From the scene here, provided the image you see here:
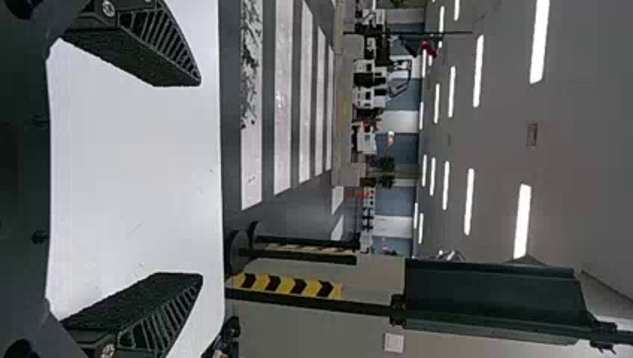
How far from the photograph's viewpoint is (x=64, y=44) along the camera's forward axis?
1.007 feet

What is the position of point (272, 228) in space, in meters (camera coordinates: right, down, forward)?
(-0.485, 0.507, 3.203)

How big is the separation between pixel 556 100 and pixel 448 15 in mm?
6676

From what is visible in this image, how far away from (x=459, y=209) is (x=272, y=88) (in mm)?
5366

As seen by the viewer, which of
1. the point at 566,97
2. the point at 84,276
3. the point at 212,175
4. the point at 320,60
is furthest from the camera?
the point at 320,60

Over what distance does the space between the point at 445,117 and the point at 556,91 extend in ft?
19.261

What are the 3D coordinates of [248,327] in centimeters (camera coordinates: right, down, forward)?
(-53.8, 110.6, 237.9)

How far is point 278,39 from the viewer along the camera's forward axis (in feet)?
10.160

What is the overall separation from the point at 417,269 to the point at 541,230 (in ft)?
8.531

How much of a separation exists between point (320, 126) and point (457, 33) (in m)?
3.350

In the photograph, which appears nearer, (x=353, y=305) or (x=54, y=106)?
(x=54, y=106)

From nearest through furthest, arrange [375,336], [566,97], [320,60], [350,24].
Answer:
[375,336] → [566,97] → [320,60] → [350,24]

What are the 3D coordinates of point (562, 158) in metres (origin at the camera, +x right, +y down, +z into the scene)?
(2.254, -0.176, 3.013)

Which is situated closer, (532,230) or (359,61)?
(532,230)

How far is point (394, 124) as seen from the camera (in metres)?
13.989

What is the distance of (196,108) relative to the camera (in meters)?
0.522

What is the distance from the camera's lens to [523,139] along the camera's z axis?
12.690 ft

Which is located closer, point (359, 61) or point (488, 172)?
point (488, 172)

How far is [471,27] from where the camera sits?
6543mm

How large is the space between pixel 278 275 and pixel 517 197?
10.420 ft

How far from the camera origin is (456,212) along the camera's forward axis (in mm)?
7177

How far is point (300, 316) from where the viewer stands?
2305mm

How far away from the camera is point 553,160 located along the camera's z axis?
317.2 cm
